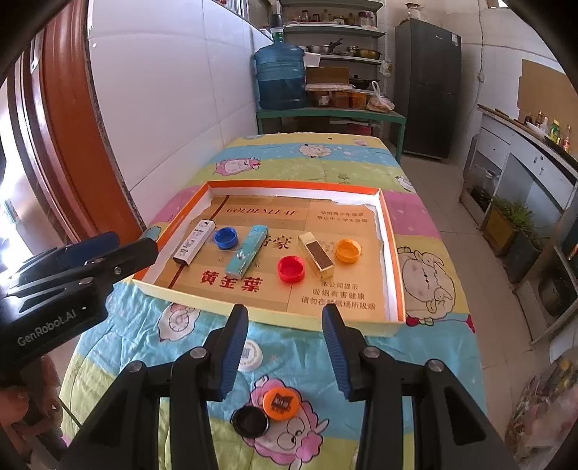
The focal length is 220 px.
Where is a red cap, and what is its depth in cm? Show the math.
Position in the image: (289, 266)
Endpoints: (277, 269), (305, 269)
Span in the image = 305 − 277 = 28 px
True span ≈ 3.1 cm
Distance from the camera = focal length × true span / span in the image = 220 × 3.1 / 28 = 24.4 cm
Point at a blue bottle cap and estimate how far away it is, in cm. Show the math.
Position in the image: (225, 237)
Endpoints: (216, 243), (236, 232)
Span in the image = √((236 − 216)² + (243 − 232)²) = 23 px
True span ≈ 3.1 cm
Distance from the camera = focal length × true span / span in the image = 220 × 3.1 / 23 = 29.7 cm
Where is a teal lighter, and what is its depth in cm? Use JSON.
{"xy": [235, 270], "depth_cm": 24.7}
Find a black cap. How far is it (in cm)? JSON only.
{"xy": [249, 421], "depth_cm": 14.0}
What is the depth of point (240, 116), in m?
0.786
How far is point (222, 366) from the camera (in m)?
0.071
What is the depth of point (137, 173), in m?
0.310
